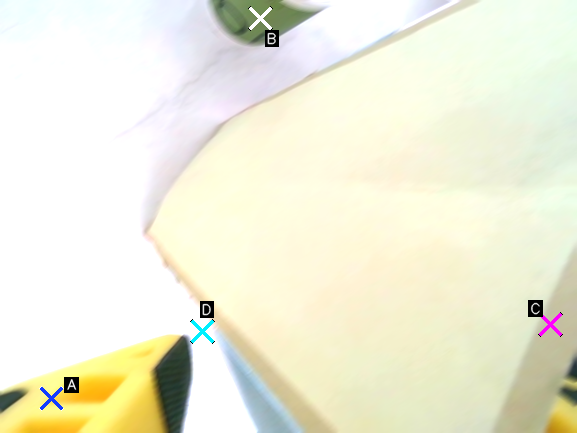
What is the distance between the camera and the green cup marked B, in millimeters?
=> about 237 mm
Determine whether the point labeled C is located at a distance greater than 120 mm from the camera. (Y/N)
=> N
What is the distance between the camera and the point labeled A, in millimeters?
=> about 61 mm
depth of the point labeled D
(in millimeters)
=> about 293 mm
